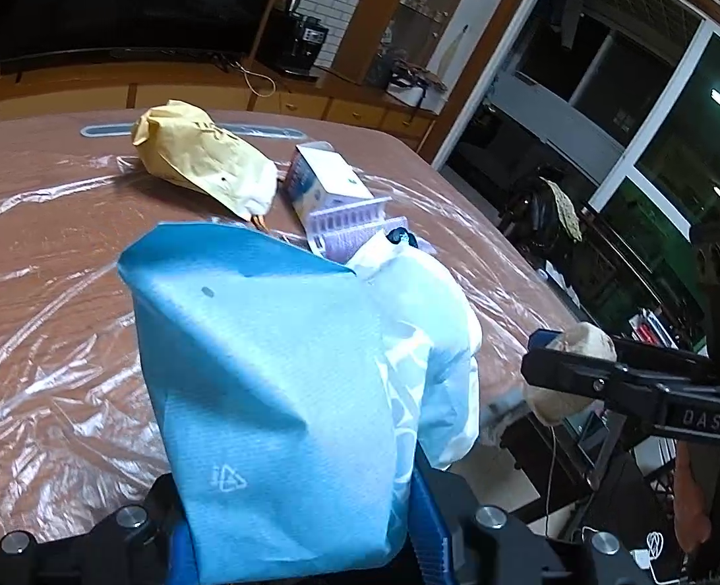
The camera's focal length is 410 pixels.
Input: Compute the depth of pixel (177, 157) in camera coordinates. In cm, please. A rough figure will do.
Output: Approximately 26 centimeters.
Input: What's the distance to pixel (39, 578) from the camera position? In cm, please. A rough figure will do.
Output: Approximately 4 centimeters.
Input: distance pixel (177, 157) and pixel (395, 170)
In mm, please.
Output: Approximately 329 millimeters.
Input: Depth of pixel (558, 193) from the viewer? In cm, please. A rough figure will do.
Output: Approximately 184 centimeters.
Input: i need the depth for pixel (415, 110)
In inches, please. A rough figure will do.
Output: Approximately 98 inches.
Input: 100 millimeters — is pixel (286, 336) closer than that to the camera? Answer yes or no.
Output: Yes.
